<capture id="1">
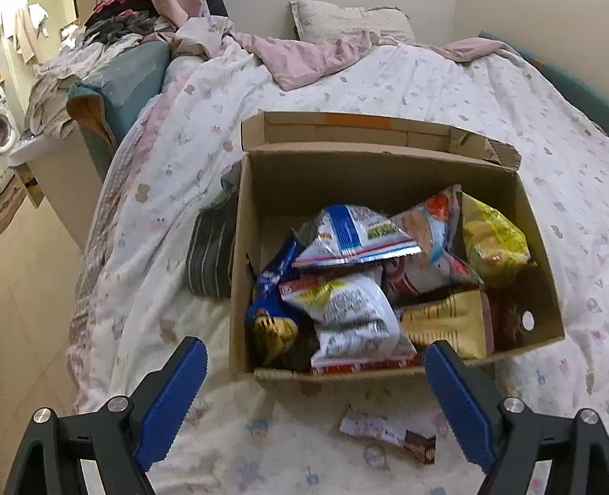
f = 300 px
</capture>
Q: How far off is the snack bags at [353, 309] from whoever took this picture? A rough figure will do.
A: around 8 in
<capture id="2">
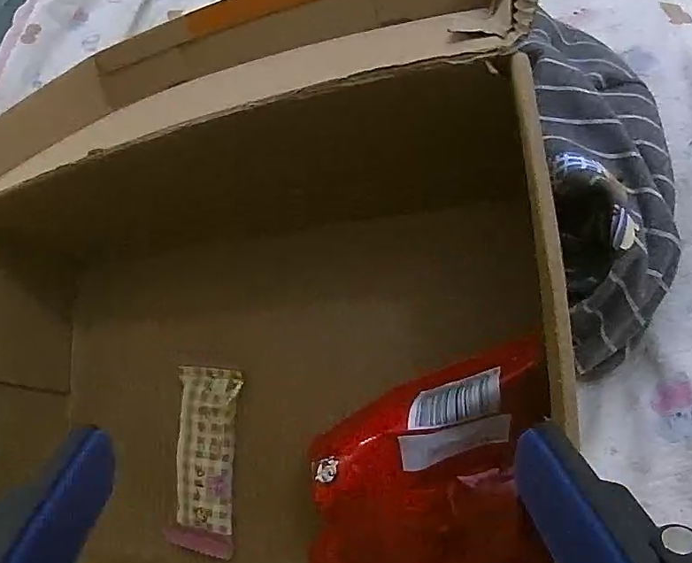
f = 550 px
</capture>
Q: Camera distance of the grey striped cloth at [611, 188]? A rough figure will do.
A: around 7 in
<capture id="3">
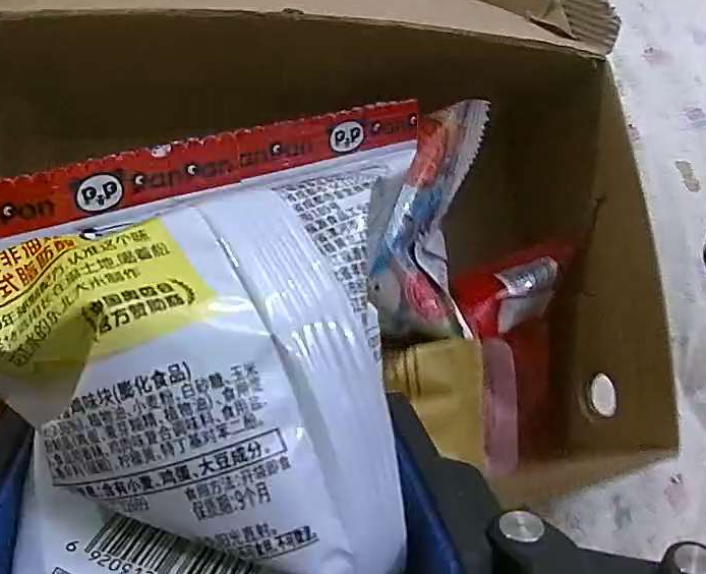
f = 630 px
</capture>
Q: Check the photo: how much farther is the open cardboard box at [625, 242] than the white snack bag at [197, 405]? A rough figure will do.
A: around 8 in
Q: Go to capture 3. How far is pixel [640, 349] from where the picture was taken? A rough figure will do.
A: around 10 in
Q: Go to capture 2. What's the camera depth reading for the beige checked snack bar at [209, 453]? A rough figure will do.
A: around 10 in
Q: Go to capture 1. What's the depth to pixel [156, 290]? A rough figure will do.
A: around 12 in
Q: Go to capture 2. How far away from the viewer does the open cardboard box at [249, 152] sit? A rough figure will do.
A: around 8 in
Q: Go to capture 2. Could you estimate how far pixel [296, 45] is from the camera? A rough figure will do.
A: around 13 in
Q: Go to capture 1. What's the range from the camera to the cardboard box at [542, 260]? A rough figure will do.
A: around 9 in
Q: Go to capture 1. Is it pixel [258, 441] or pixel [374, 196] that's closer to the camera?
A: pixel [258, 441]
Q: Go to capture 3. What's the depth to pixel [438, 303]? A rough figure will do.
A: around 9 in
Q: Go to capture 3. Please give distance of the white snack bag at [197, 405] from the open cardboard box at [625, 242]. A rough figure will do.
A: around 10 in
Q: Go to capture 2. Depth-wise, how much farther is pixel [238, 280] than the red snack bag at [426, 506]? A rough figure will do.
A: around 4 in
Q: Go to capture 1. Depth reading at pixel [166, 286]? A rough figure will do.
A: around 12 in
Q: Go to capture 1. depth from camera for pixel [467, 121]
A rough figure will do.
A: around 22 in
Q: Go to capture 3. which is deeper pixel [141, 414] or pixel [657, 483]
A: pixel [657, 483]
